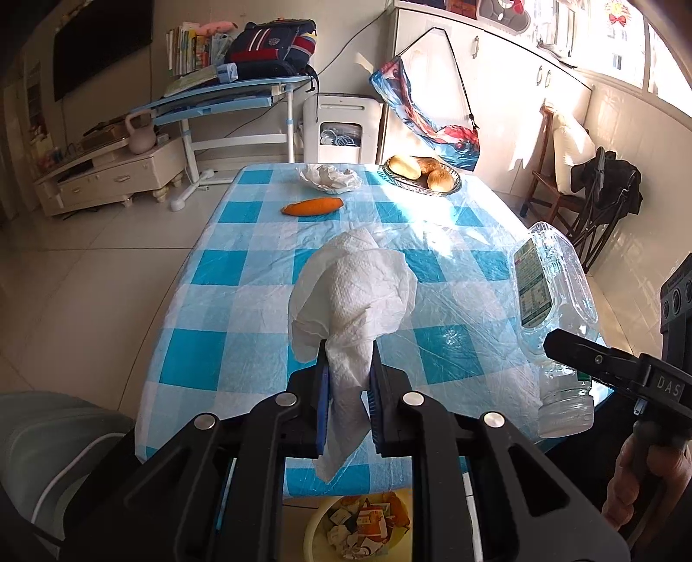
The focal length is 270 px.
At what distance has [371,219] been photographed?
13.66 inches

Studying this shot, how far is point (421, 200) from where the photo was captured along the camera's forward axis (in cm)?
39.5

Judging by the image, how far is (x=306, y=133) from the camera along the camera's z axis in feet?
3.622

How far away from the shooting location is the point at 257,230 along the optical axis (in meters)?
0.316

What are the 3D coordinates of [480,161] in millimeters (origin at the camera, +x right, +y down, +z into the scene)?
(713, -624, 1165)

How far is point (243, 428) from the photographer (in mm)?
67

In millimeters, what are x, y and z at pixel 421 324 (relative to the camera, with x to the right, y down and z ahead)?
(70, 40, 232)

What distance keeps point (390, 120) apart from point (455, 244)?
100.7cm

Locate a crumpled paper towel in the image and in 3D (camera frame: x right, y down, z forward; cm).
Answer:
(353, 298), at (0.4, 0.8, 11.0)

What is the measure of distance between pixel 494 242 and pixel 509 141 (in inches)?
46.52

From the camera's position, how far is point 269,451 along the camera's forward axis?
2.12 inches

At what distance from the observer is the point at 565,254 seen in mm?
147

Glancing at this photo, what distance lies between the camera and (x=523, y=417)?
0.532 feet

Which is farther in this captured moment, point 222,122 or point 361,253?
point 222,122

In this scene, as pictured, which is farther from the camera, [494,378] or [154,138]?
[154,138]

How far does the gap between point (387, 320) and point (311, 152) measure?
1.249 m

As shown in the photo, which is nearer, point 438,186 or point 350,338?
point 350,338

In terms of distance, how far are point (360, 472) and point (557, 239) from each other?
0.221m
